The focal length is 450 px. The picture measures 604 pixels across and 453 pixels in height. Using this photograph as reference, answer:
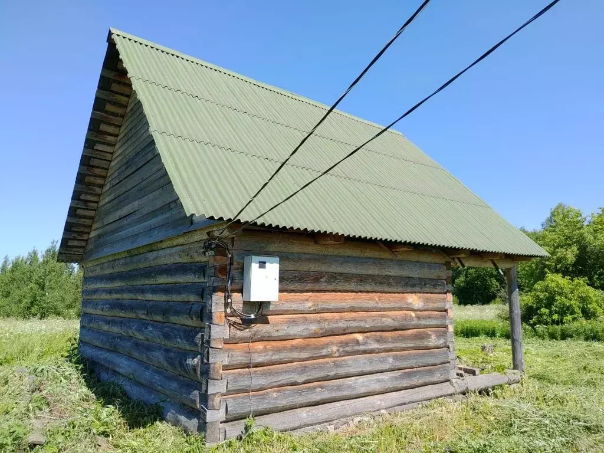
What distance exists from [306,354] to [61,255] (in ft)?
27.1

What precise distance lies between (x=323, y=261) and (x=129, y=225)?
13.5 ft

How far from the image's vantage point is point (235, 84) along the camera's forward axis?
1021 cm

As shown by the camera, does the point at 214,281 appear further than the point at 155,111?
No

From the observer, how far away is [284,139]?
885 cm

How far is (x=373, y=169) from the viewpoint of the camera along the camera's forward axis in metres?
10.2

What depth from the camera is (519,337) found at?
1049 cm

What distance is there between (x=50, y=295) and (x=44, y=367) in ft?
108

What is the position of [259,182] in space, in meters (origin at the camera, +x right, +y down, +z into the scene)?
(-0.66, -0.67, 6.92)

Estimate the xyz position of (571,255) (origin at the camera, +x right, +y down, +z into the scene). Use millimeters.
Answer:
(17389, 1886, 29125)

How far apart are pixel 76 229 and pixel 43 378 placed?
4.59m

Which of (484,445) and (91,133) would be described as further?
(91,133)

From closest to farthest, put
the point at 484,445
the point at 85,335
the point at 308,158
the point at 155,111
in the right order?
the point at 484,445 < the point at 155,111 < the point at 308,158 < the point at 85,335

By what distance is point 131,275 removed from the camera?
853 centimetres

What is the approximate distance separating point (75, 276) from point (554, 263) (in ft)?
128

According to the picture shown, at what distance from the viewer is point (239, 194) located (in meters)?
6.32

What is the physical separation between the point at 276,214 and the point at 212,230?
0.90 metres

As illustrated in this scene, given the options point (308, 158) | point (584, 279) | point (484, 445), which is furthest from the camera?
point (584, 279)

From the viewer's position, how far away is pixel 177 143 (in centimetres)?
681

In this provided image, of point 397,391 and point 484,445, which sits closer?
point 484,445

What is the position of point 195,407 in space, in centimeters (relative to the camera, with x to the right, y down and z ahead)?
(-139, 236, 588)

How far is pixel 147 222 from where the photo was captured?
798cm

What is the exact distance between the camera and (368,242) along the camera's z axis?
7.65m
